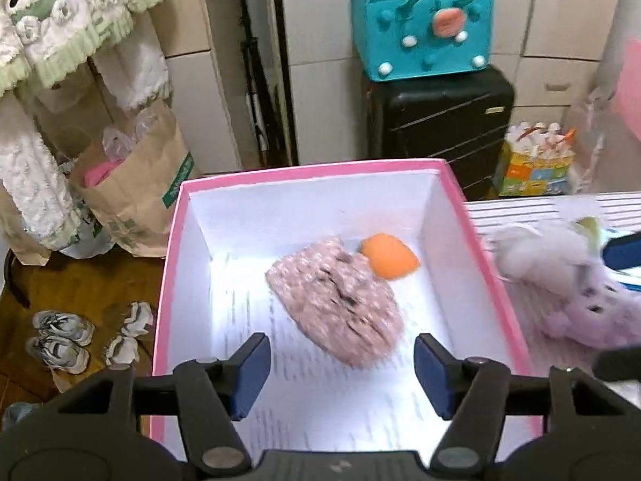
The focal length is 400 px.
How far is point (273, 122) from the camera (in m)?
1.317
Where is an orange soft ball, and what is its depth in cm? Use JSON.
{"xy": [388, 261], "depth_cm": 33.6}
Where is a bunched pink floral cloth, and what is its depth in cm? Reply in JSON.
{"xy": [334, 309], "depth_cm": 30.9}
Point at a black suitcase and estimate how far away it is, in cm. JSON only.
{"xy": [441, 126], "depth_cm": 88.0}
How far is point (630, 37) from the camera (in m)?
0.862
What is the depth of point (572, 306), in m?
0.312
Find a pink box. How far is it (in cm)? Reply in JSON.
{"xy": [171, 261], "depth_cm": 24.8}
